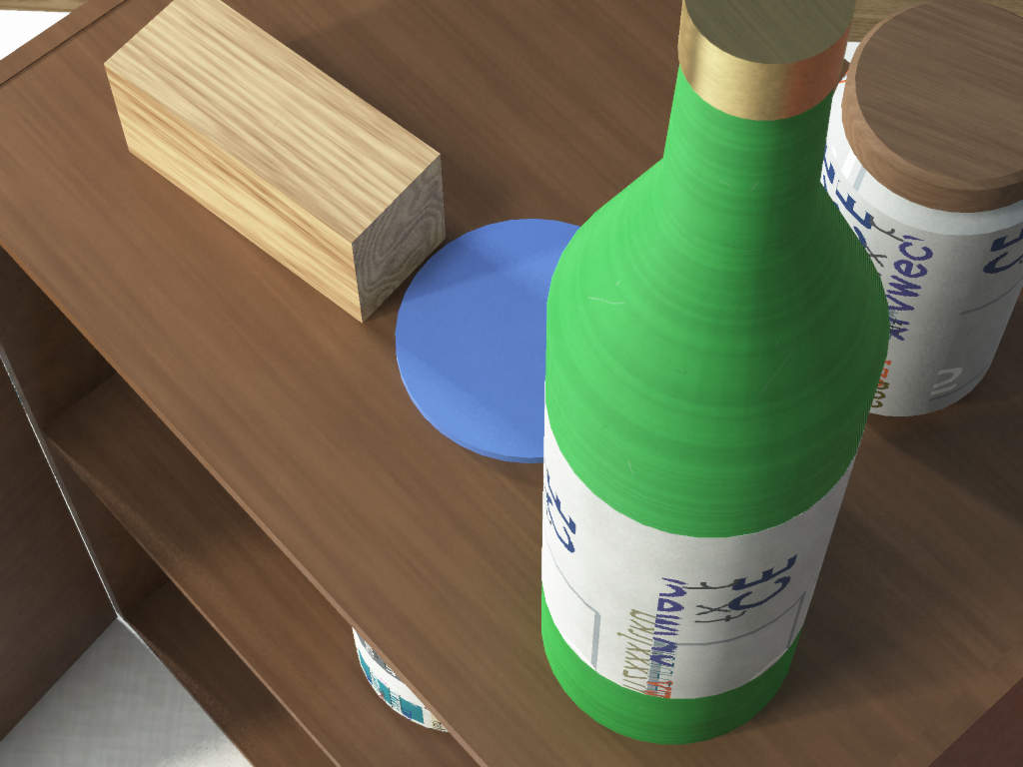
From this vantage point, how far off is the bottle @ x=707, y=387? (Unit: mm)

452 millimeters

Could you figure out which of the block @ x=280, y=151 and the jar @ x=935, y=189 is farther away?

the block

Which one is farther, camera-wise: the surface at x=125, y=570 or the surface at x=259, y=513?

the surface at x=125, y=570

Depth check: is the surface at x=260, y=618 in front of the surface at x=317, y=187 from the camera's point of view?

no

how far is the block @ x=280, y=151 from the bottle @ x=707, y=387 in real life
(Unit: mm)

253 millimeters

